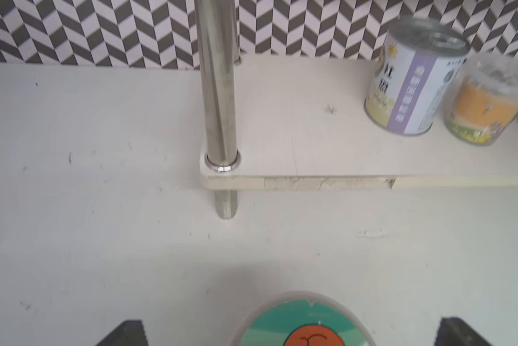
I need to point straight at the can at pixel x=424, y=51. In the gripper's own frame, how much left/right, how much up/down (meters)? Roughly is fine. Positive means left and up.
(-0.13, 0.04)
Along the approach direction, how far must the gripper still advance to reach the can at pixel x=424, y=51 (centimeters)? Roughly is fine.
21
